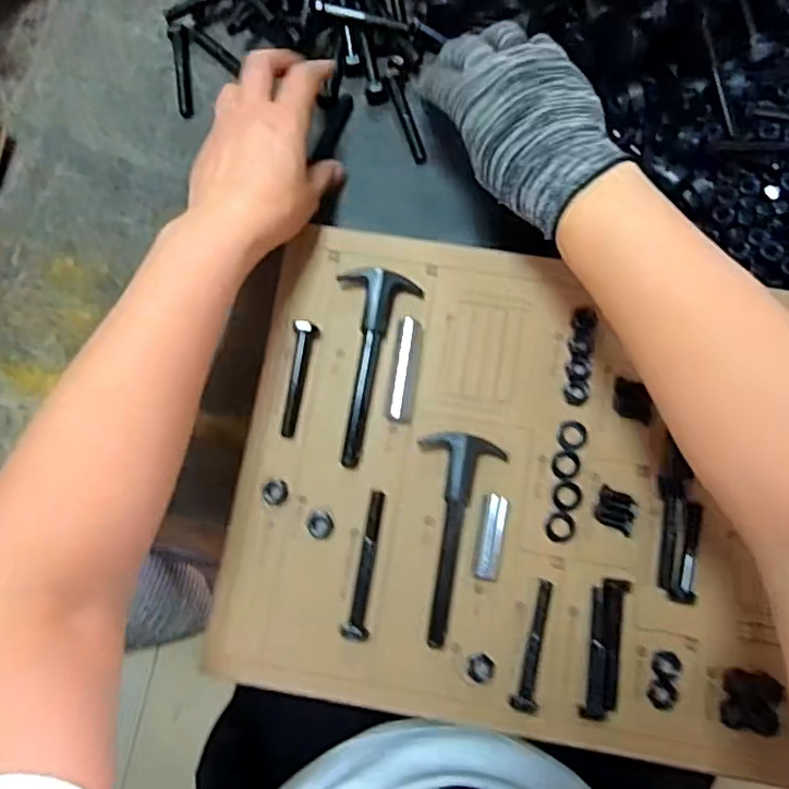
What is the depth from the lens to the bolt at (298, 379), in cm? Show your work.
Opposite edges: (307, 320), (293, 436)
True size across the view ~ 7.8 cm
Size in pixels = sqrt((307 - 293)**2 + (436 - 320)**2) = 117 px
Focal length ~ 650 px
Depth = focal length * true size / size in pixels = 650 * 7.8 / 117 = 43.3 cm
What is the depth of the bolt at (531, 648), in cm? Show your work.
Opposite edges: (541, 579), (524, 713)
True size across the view ~ 8.2 cm
Size in pixels = sqrt((541 - 524)**2 + (713 - 579)**2) = 135 px
Depth = focal length * true size / size in pixels = 650 * 8.2 / 135 = 39.5 cm
